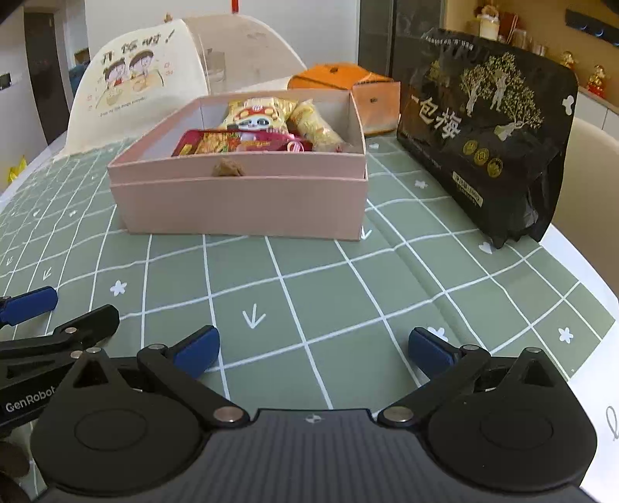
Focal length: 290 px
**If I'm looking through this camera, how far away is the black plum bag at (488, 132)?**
Approximately 18.5 centimeters

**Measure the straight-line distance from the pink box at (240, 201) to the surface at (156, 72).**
Approximately 41.9 centimeters

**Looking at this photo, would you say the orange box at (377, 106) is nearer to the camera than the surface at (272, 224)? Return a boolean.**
False

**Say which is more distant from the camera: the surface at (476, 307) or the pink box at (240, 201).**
The pink box at (240, 201)

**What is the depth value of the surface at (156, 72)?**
Approximately 36.8 centimeters

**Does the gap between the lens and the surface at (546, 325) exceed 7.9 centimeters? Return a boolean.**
True

